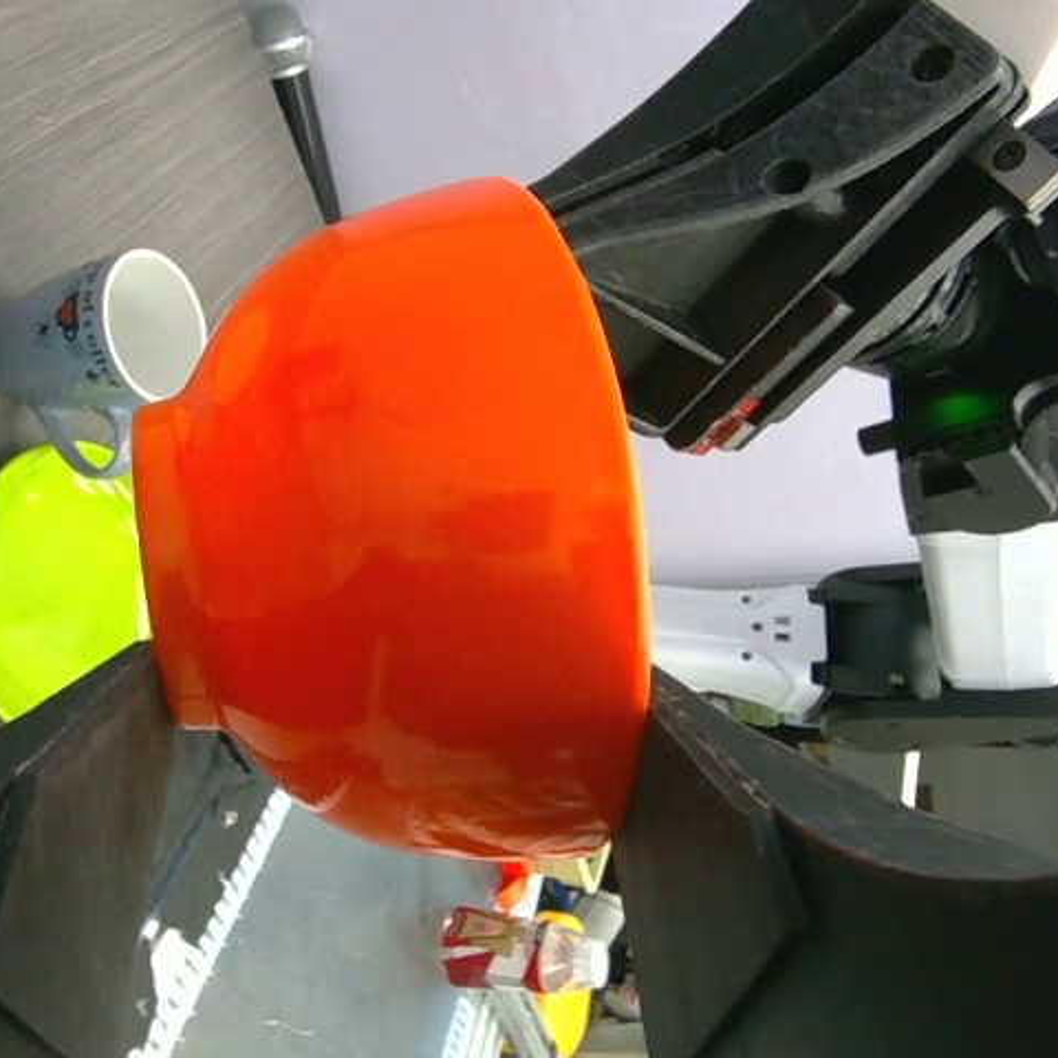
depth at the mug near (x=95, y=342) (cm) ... 40
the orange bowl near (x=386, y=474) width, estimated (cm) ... 6
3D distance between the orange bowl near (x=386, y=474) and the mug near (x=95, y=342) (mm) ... 321
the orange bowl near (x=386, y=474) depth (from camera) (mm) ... 113
